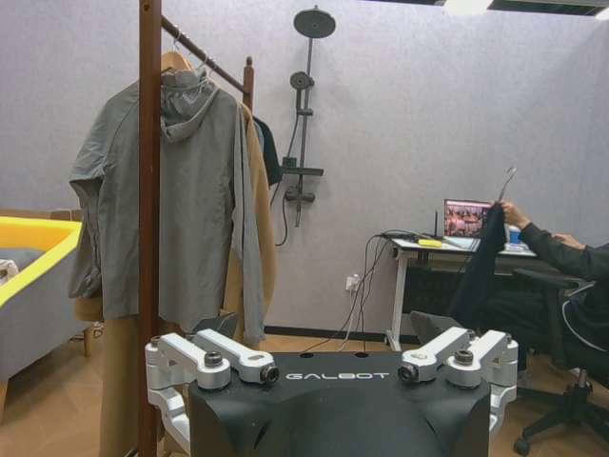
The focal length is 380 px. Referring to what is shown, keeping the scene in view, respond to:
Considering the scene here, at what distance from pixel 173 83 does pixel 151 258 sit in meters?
0.447

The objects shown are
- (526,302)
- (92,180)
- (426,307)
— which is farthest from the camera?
(426,307)

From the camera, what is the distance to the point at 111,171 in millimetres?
1019

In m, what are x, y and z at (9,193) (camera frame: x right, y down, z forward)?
(-2.058, -0.276, 2.576)

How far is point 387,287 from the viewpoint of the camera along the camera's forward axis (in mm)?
2478

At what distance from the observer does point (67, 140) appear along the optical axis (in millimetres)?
2527

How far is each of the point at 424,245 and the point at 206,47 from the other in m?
1.771

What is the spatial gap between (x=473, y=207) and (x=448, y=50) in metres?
0.988

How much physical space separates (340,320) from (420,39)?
6.121 ft

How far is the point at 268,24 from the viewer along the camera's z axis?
7.571ft

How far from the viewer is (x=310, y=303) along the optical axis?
2.518 m

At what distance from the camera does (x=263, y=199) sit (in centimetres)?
101.3

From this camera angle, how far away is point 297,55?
232.9cm

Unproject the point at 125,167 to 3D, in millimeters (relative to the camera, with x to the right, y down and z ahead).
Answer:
(-498, -182, 1024)

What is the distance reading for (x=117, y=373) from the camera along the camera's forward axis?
3.571ft

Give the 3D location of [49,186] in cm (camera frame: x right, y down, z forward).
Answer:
(-177.2, -32.7, 256.6)

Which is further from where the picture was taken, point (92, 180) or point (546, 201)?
point (546, 201)

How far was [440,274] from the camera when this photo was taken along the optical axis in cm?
226.4

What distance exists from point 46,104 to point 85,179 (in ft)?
6.778

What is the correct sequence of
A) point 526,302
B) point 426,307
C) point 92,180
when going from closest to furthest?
point 92,180, point 526,302, point 426,307

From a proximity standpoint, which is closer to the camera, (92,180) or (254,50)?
(92,180)

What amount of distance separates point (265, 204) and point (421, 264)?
4.293 ft

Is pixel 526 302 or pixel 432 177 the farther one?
pixel 432 177
